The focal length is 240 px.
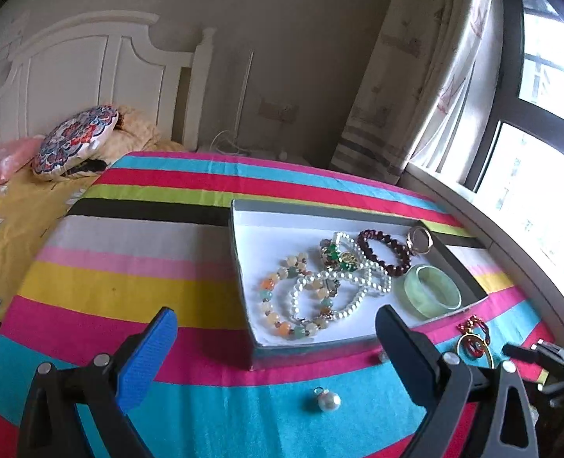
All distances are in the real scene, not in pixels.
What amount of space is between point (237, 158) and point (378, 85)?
70.9cm

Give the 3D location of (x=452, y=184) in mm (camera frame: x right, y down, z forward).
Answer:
(581, -160, 668)

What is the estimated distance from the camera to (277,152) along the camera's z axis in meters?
1.121

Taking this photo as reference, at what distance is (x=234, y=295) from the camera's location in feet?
0.616

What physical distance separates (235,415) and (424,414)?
0.141 m

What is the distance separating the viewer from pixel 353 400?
5.06 inches

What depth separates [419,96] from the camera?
674 mm

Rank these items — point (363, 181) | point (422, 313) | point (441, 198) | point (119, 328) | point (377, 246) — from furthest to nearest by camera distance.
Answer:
1. point (441, 198)
2. point (363, 181)
3. point (377, 246)
4. point (422, 313)
5. point (119, 328)

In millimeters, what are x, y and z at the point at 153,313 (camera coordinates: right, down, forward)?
(-95, 61, 152)

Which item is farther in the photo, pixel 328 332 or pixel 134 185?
pixel 134 185

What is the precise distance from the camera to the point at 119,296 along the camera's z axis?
0.503ft

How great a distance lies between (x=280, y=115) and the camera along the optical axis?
1.056 m

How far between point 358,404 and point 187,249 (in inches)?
7.82

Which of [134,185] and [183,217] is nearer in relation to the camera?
[183,217]

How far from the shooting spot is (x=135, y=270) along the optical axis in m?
0.180

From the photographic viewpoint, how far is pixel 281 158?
1009 millimetres

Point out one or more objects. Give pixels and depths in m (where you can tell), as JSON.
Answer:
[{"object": "jade bangle", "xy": [432, 291]}, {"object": "ring", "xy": [420, 238]}, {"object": "pastel bead bracelet", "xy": [277, 297]}, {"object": "dark red bracelet", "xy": [383, 250]}, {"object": "box", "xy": [238, 234]}, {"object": "pearl", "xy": [328, 400], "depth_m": 0.119}]

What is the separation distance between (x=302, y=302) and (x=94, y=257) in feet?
0.649
